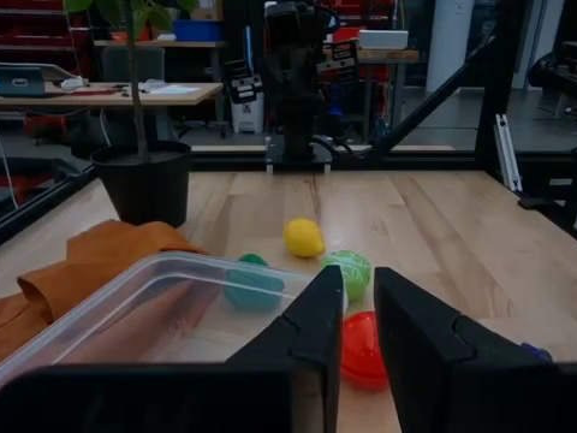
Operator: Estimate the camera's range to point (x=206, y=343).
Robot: Approx. 0.330 m
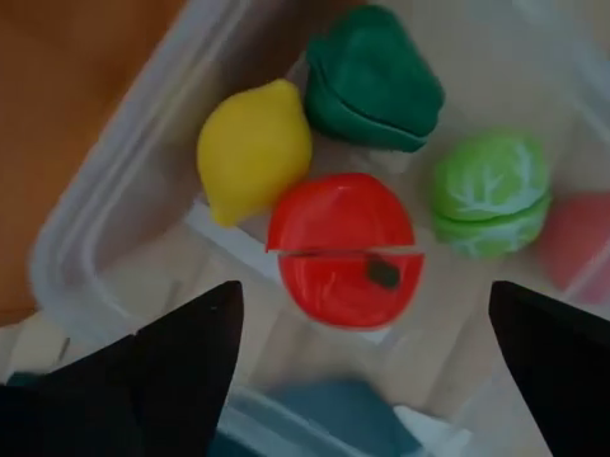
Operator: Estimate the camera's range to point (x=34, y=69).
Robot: Approx. 0.167 m
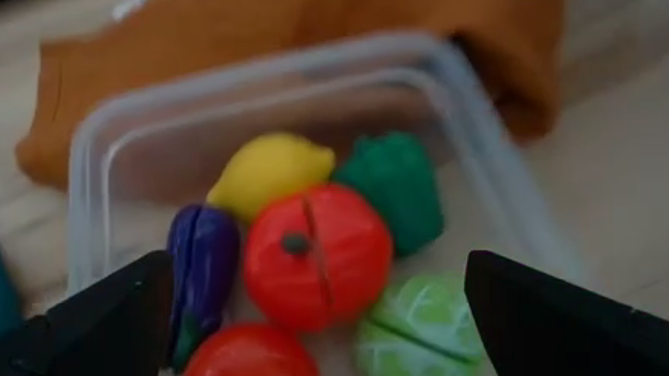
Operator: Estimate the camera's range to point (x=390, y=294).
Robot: Approx. 0.193 m
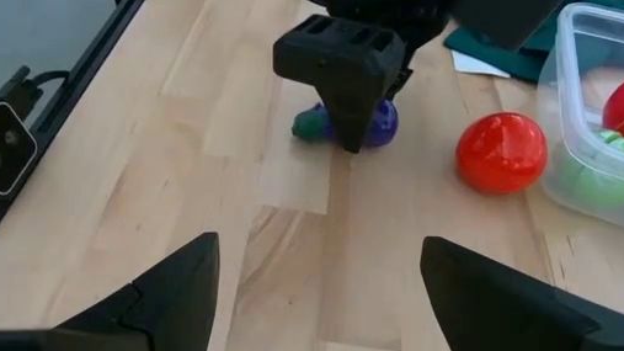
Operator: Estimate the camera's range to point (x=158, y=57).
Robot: Approx. 0.334 m
